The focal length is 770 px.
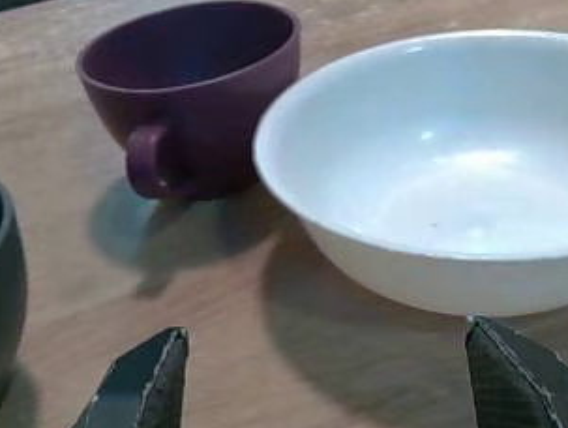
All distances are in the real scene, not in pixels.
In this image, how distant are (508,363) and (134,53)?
298mm

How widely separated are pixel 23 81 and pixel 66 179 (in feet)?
0.475

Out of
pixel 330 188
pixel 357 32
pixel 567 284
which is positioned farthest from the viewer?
pixel 357 32

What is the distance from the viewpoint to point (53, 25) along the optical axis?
56.4cm

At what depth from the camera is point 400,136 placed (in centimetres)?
32.1

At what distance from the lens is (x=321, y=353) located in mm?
249

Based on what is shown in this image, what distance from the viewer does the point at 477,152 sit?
317 mm

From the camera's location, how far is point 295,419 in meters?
0.228

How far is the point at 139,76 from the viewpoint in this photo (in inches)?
14.11

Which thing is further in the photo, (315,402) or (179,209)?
(179,209)

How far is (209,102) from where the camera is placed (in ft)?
0.952

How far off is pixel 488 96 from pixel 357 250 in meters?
0.129

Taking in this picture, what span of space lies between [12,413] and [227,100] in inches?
5.34

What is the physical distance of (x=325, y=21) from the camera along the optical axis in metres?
0.498

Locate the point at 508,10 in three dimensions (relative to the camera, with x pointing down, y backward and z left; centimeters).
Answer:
(-12.2, -47.3, -13.6)

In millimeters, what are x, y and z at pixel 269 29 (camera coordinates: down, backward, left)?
(-82, -345, 7)

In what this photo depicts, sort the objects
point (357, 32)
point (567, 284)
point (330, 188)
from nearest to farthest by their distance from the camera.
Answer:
point (567, 284) < point (330, 188) < point (357, 32)

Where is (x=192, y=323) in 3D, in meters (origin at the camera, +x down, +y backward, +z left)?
(0.039, -0.269, 0.033)

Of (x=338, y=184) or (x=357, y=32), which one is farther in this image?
(x=357, y=32)

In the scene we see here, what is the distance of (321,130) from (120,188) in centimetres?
10.5

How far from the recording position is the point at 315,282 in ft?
0.921

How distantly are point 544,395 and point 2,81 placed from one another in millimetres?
465

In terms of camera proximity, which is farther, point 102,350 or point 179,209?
point 179,209
